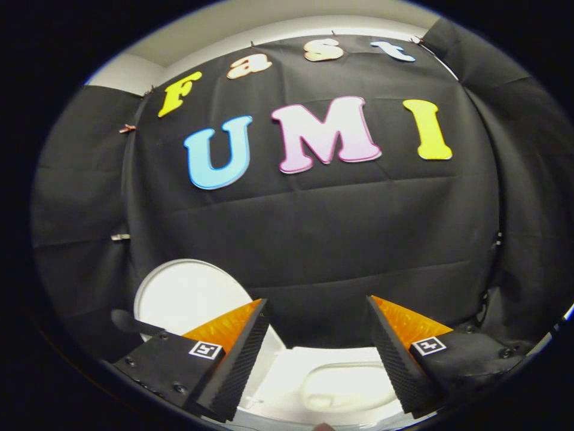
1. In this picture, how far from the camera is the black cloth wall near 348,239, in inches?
24.2 in.
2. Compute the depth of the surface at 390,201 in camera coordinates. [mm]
Looks like 571 mm.
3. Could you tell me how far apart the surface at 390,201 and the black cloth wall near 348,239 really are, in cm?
roughly 20.4 cm
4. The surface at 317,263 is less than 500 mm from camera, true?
Nope
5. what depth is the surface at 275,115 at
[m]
0.600 m.
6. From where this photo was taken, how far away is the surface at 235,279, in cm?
That's 71.1 cm.
